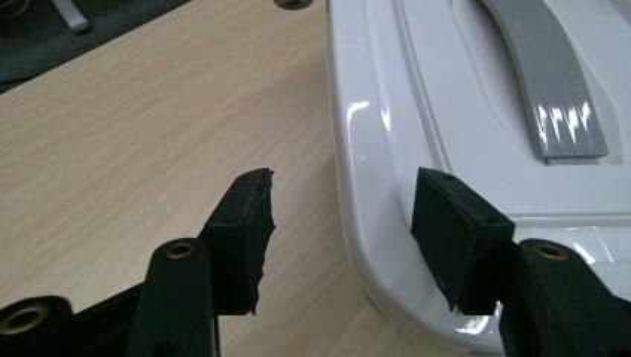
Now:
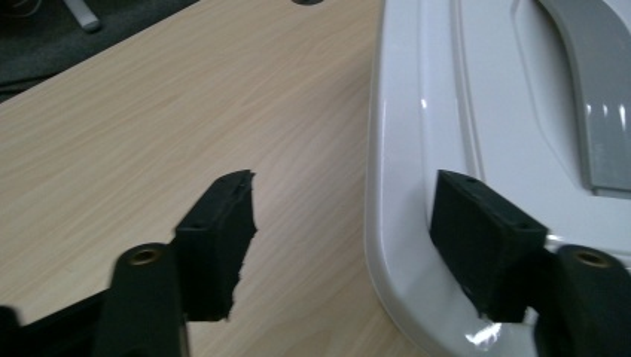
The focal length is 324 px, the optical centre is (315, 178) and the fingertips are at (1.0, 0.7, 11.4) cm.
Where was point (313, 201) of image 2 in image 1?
[294, 207]
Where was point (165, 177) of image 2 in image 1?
[146, 182]
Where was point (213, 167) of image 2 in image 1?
[194, 172]
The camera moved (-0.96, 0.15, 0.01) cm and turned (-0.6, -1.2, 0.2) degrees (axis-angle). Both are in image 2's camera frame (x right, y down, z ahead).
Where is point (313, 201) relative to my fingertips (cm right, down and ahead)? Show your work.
In image 1: (294, 207)
Lens distortion: small
Without the rotation = (294, 207) rotated by (0.6, 1.2, -0.2) degrees = (301, 204)
Parallax in x = 301 - 313 = -12 px
Pixels from centre = 301 - 315 = -14 px
Depth = (focal length * move right - pixels from centre * move ahead) / parallax = (324 * (-0.96) - (-14) * 0.01) / (-12) = (-311.04 - (-0.14)) / (-12) = -310.9 / (-12) = 25.9 cm
Right of the camera = (x - centre x) * depth / focal length = (313 - 315) * 25.9 / 324 = -0.2 cm
Down from the camera = (y - centre y) * depth / focal length = (201 - 178) * 25.9 / 324 = 1.8 cm
From the fingertips = (right, down, depth) - fingertips = (-0.2, 1.8, 25.9) - (1.0, 0.7, 11.4) = (-1.2, 1.1, 14.5) cm
Is that point where the fingertips would close? no
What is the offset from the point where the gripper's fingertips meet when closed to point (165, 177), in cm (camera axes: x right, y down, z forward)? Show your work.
In image 1: (146, 182)
Lens distortion: small, but the point shifts too little to triangulate reliably
Depth ≈ 26.8 cm
Right of the camera = (x - centre x) * depth / focal length = (165 - 315) * 26.8 / 324 = -12.4 cm
Down from the camera = (y - centre y) * depth / focal length = (177 - 178) * 26.8 / 324 = -0.1 cm
From the fingertips = (right, down, depth) - fingertips = (-12.4, -0.1, 26.8) - (1.0, 0.7, 11.4) = (-13.4, -0.8, 15.4) cm
Is that point where the fingertips would close? no
